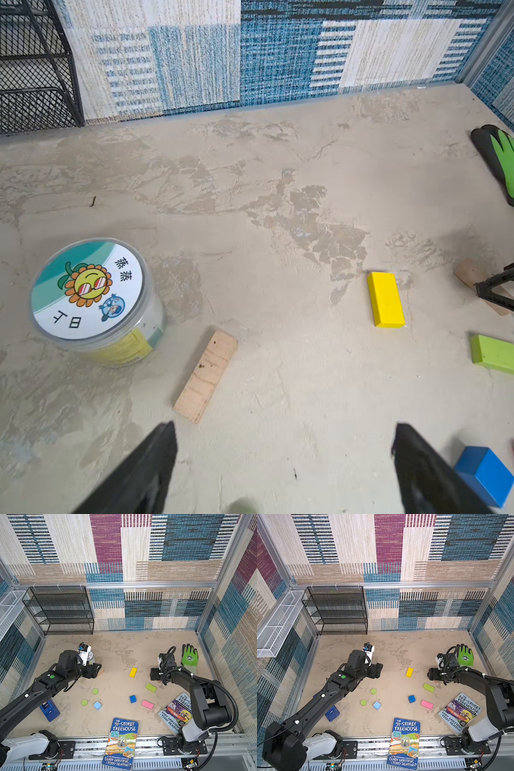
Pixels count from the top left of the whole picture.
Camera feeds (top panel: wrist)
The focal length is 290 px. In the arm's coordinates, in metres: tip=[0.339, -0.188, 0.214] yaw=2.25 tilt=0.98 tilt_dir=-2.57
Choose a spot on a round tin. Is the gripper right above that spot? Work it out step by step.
Round tin: pixel (97, 300)
Spot straight below the gripper: (249, 418)
Error right in the picture ≈ -0.122 m
Error up in the picture ≈ 0.074 m
Picture right, in the arm's axes = (cos(yaw), sin(yaw)) = (cos(2.25), sin(2.25)) = (-0.628, 0.778)
Picture up, in the arm's axes = (-sin(yaw), cos(yaw)) = (-0.778, -0.628)
Move = error right × picture right + error up × picture up = -0.122 × (-0.628, 0.778) + 0.074 × (-0.778, -0.628) = (0.019, -0.141) m
New position = tip + move = (0.339, -0.188) + (0.019, -0.141) = (0.358, -0.329) m
Distance to move = √(0.019² + (-0.141)²) = 0.142 m
Lined up (within 0.02 m)? 0.142 ≥ 0.02, so no
